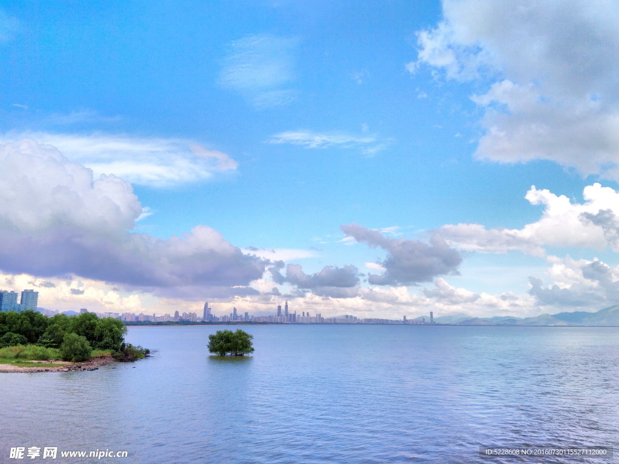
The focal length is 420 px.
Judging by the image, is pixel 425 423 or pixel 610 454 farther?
pixel 425 423

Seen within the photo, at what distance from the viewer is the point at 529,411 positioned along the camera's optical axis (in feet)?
218

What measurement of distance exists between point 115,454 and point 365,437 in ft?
94.1

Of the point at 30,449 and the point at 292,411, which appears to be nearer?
the point at 30,449

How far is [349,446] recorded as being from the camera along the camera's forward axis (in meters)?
48.5

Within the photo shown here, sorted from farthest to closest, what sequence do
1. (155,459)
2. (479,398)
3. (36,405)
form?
(479,398) → (36,405) → (155,459)

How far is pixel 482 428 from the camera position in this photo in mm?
56031

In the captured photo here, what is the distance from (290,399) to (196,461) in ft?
122

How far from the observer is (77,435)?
49.2m

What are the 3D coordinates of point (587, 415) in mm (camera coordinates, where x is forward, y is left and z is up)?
(64062, -42824, -28224)

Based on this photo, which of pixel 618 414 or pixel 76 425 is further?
pixel 618 414

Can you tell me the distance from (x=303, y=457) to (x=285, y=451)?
288 cm

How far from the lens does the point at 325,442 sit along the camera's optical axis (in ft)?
165

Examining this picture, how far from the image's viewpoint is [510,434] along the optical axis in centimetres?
5319

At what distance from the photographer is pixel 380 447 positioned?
1897 inches

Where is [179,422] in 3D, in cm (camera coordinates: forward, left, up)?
(5875, 1838, -2691)

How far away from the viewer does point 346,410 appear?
2667 inches

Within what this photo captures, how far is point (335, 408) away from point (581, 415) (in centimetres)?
3804

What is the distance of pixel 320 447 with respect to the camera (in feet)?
159

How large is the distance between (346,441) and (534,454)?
68.1ft

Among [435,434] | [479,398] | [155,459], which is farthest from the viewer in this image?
[479,398]

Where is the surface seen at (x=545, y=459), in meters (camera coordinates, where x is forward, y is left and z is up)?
(43.78, -24.82, -23.93)

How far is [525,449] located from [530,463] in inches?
183
